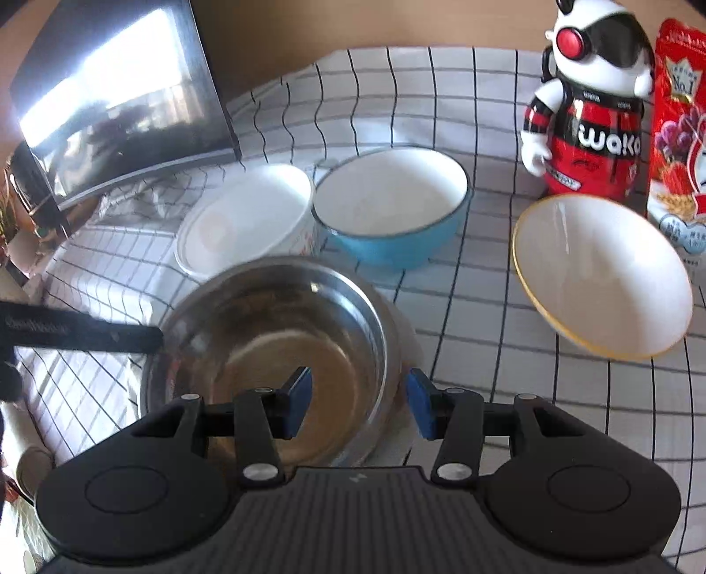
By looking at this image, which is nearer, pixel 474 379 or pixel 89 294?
pixel 474 379

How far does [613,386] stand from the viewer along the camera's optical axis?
190mm

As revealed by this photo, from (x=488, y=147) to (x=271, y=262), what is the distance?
0.281m

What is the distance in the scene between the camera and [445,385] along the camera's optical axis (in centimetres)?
23.1

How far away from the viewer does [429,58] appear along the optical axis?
28.8 centimetres

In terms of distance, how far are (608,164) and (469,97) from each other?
191 millimetres

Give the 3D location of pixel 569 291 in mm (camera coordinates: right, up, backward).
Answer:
(180, 6, -238)

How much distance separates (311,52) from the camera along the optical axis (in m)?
0.326

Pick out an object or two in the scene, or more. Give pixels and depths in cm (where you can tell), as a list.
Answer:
- robot figurine (587,111): 17.9 cm
- red snack packet (682,133)

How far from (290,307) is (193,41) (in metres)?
0.319

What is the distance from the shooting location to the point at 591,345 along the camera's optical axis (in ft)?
0.505

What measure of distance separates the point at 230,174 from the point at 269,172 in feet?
0.636

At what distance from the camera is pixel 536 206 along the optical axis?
0.225 m

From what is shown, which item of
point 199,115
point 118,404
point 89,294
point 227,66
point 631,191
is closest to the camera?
point 631,191

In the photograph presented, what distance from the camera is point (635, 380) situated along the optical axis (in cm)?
18.5

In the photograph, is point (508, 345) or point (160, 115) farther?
point (160, 115)

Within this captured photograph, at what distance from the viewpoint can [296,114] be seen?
14.74 inches

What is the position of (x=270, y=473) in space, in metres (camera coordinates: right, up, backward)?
(-0.017, -0.033, -0.055)
